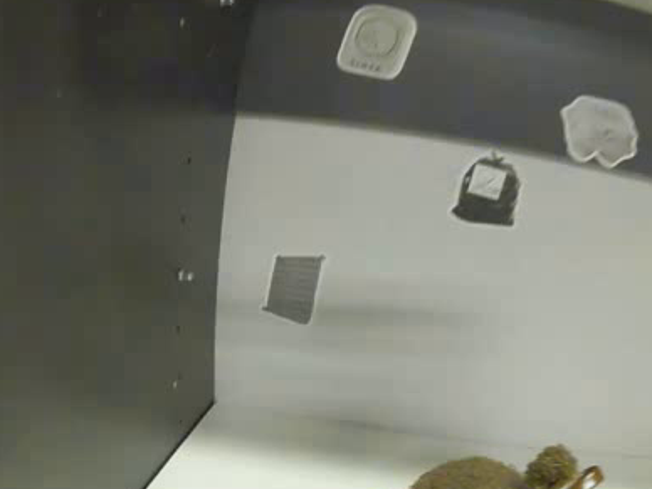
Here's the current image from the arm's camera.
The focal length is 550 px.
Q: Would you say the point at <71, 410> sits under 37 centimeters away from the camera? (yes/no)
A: yes
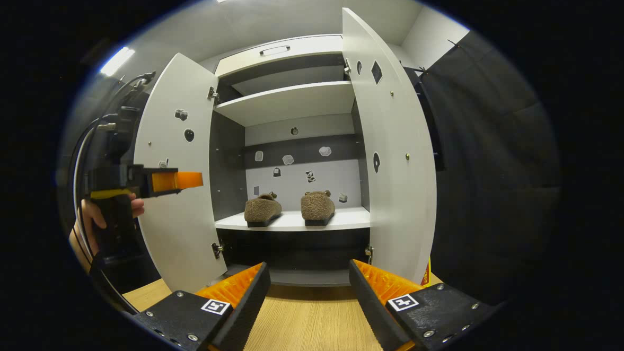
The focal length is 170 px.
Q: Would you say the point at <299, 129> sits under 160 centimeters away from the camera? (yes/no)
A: yes
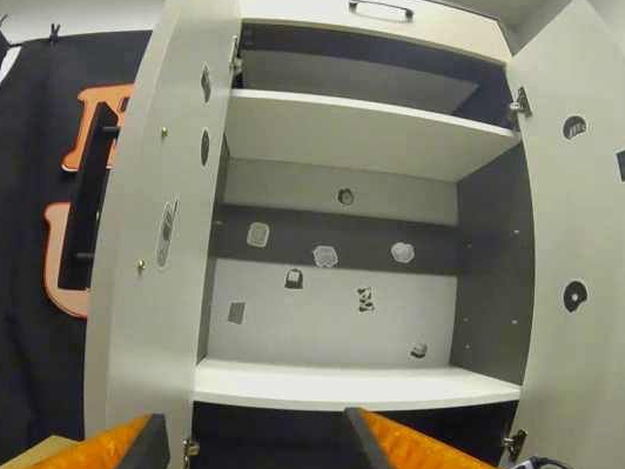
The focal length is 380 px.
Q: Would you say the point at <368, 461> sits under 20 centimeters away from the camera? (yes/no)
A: yes
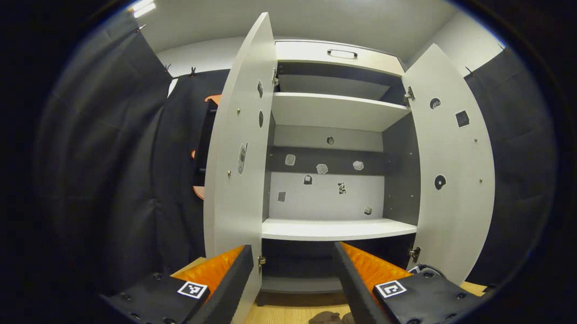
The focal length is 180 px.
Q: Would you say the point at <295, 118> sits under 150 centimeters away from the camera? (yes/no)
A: yes
